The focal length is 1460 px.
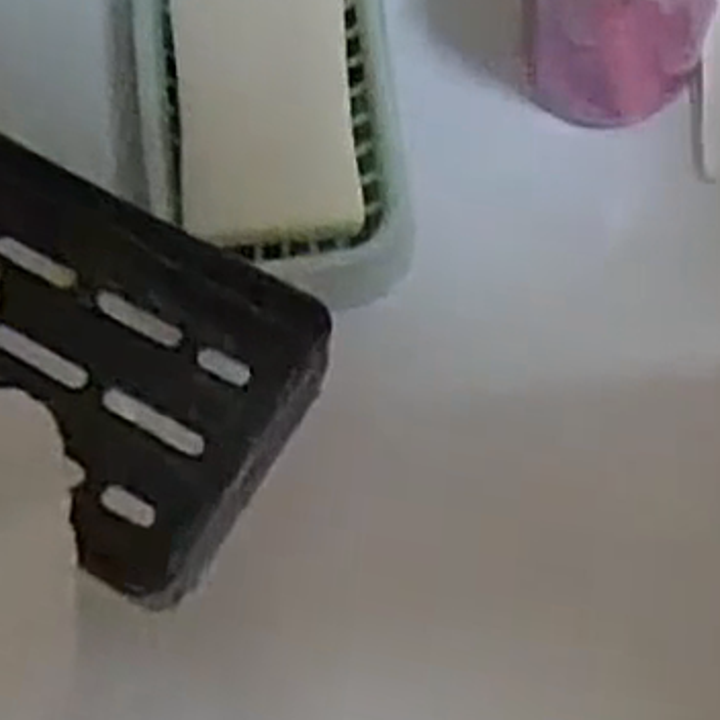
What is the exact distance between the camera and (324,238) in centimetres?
47.6

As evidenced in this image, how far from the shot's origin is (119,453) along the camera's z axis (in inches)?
13.57

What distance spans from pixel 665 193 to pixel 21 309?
0.828 feet

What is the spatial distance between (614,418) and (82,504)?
22.3 cm

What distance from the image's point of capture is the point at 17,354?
0.354 m

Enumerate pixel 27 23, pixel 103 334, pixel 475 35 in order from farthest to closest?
pixel 475 35 > pixel 27 23 > pixel 103 334

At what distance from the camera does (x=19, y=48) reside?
497 mm

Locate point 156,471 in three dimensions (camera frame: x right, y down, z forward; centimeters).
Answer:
(-4.7, 2.6, 34.3)

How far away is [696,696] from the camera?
529 mm

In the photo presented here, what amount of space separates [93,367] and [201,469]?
3.8cm

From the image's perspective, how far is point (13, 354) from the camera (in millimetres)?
353

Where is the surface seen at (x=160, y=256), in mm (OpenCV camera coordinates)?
(-49, -26, 362)

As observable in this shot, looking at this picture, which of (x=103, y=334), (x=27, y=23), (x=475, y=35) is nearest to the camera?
(x=103, y=334)

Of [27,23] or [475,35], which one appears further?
[475,35]

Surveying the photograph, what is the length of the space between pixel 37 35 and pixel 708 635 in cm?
31.5

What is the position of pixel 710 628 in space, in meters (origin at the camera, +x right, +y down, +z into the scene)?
(0.123, 0.094, 0.523)

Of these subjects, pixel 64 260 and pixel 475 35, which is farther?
pixel 475 35

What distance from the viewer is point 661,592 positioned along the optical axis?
0.523 m

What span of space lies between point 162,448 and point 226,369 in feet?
0.080

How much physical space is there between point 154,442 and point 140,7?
0.692 ft

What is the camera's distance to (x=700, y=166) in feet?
1.685

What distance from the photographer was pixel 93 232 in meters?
0.364

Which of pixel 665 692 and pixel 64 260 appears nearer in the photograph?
pixel 64 260
